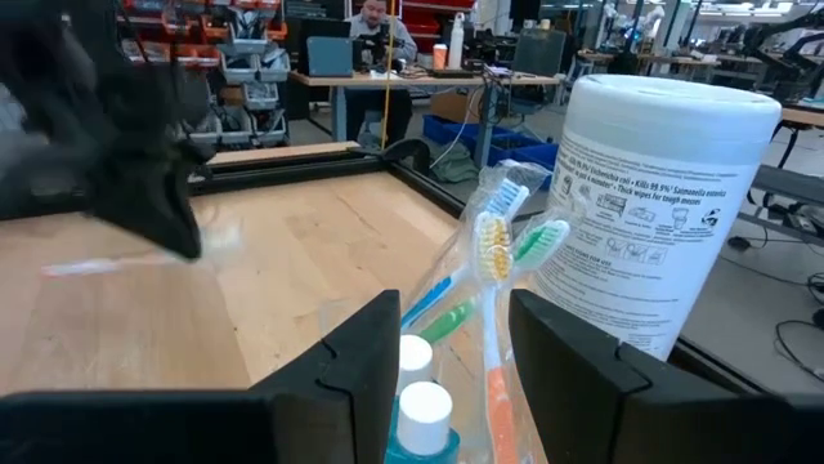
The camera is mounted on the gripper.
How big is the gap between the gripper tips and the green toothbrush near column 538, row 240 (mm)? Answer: 93 millimeters
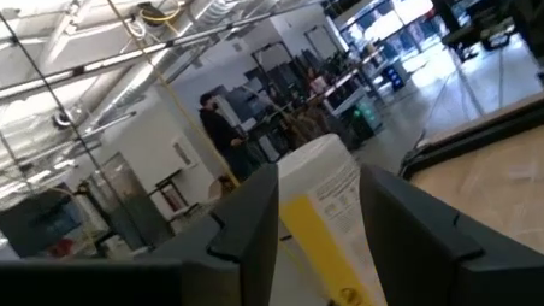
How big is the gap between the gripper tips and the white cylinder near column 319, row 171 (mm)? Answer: 305 millimeters
